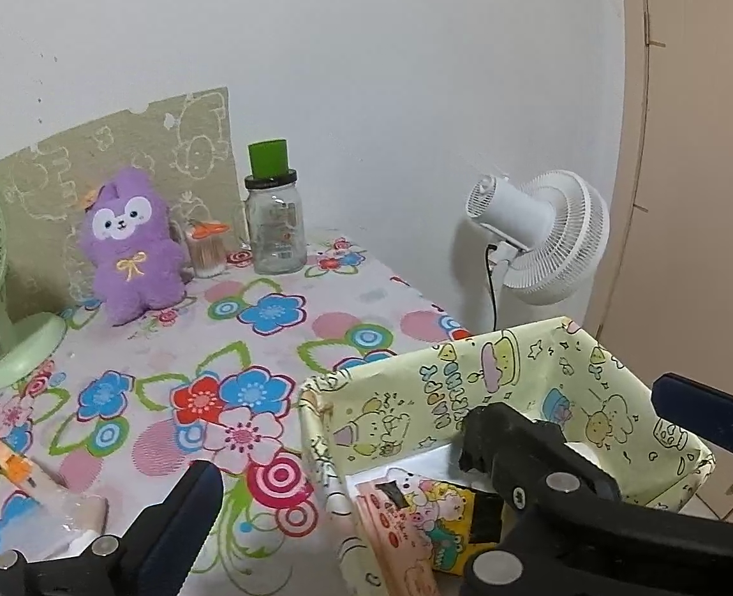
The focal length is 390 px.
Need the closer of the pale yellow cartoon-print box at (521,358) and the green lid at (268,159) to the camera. the pale yellow cartoon-print box
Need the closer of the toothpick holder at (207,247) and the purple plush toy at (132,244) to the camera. the purple plush toy
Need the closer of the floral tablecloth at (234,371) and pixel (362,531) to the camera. pixel (362,531)
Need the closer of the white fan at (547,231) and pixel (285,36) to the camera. pixel (285,36)
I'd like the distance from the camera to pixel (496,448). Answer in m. 0.096 meters
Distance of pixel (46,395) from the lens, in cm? 34.0 centimeters
